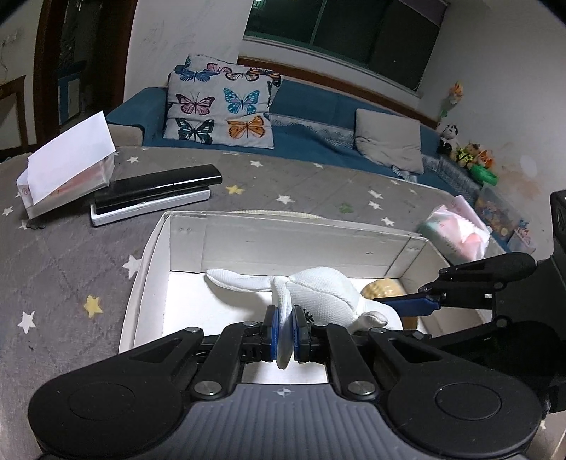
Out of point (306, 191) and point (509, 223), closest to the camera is point (306, 191).
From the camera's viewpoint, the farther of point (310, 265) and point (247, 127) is point (247, 127).
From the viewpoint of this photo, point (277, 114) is 1.6 m away.
